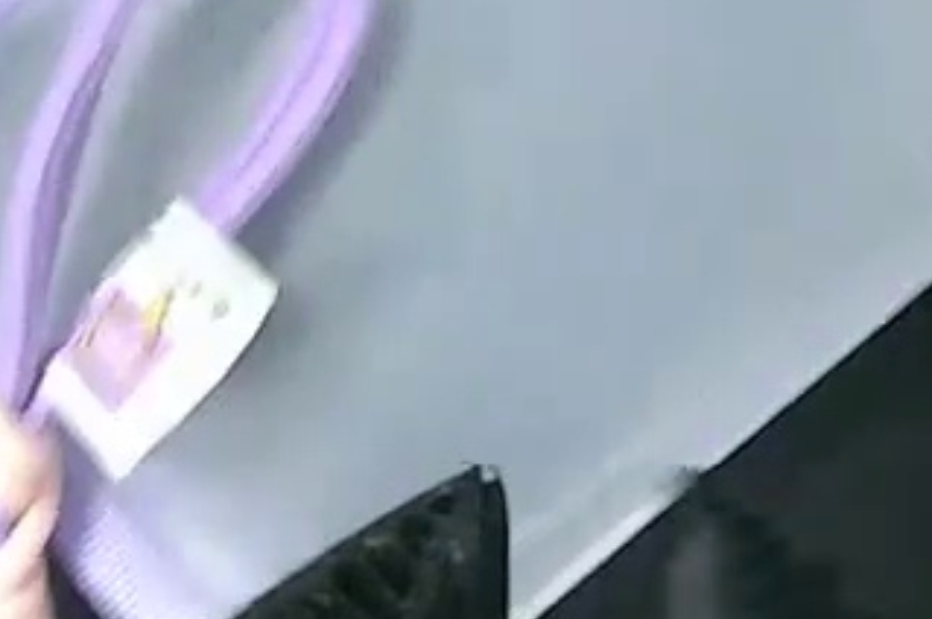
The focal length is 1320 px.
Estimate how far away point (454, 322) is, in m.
0.21
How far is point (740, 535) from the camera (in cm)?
12.0
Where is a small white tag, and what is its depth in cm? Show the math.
Pixel: (185, 296)
Endpoints: (73, 436), (232, 245)
Size in pixels = √((232 − 73)² + (436 − 245)²) = 249 px
Real size ≈ 3.8 cm
Distance = focal length × real size ÷ size in pixels = 1320 × 3.8 ÷ 249 = 20.1 cm
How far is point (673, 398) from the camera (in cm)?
21.0
